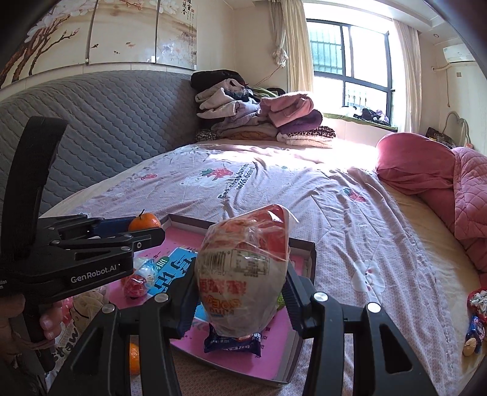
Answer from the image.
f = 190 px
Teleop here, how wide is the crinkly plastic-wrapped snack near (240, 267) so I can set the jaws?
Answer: The real-world width of the crinkly plastic-wrapped snack near (240, 267) is close to 4.5 cm.
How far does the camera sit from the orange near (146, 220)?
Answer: As far as I can tell, the orange near (146, 220) is 17.0 cm from the camera.
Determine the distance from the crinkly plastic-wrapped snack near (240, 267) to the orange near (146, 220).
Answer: From the crinkly plastic-wrapped snack near (240, 267) to the orange near (146, 220) it is 13.1 cm.
